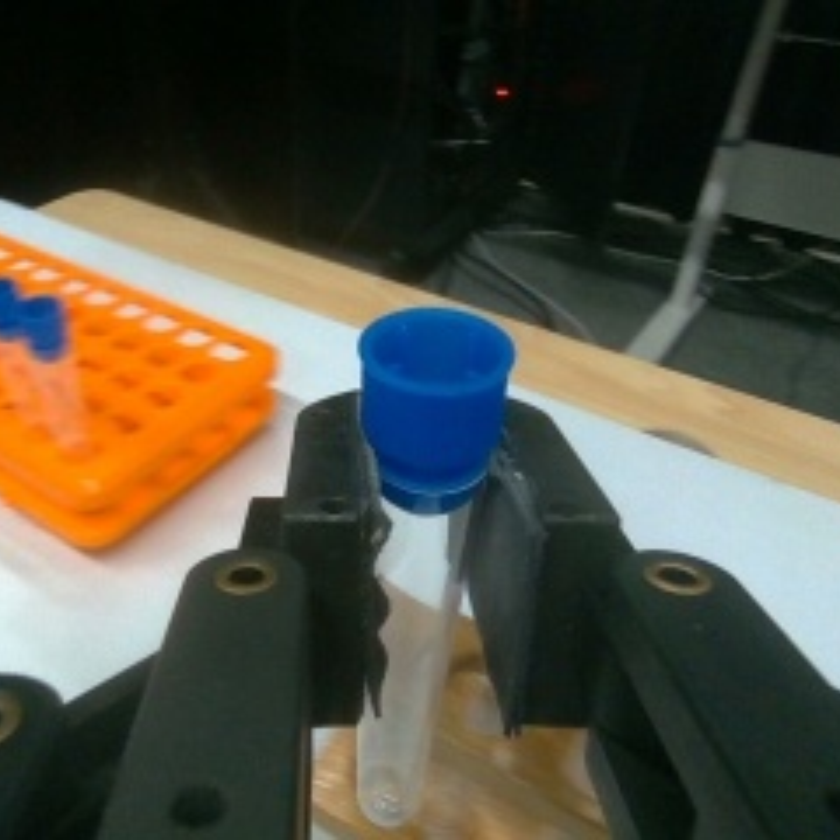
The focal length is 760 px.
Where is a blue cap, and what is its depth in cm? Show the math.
Location: (432, 351)
Edges: (435, 309), (435, 512)
Span in pixels = 512 - 309 = 203 px
Real span ≈ 2.1 cm
Distance from the camera = focal length × real span / span in pixels = 760 × 2.1 / 203 = 7.9 cm
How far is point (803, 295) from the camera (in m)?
1.774
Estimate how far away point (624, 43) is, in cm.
149.8
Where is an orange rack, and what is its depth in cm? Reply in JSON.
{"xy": [176, 372], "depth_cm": 34.6}
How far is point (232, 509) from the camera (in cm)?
34.4
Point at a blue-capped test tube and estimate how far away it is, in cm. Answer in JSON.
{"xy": [47, 330], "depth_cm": 25.6}
